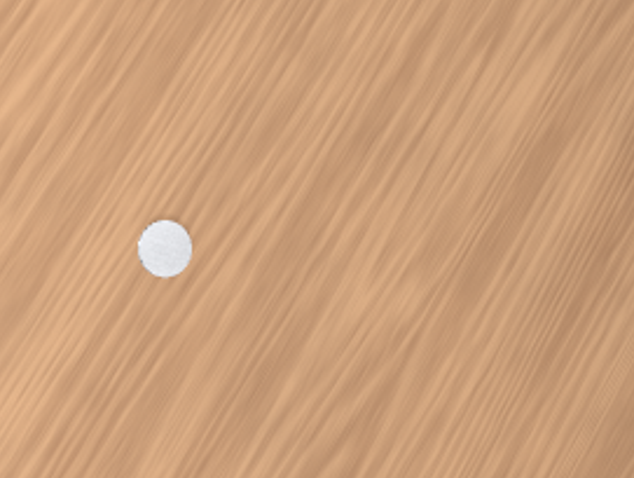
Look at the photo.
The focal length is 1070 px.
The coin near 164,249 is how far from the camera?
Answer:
16.1 inches
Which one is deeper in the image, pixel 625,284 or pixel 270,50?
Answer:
Pixel 625,284
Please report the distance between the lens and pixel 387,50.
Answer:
18.1 inches
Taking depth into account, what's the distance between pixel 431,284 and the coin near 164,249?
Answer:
4.9 inches
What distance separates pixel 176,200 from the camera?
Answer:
16.3 inches
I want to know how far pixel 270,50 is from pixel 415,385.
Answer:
6.0 inches
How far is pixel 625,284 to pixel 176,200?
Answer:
9.0 inches
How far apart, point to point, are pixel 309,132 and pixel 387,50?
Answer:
1.9 inches
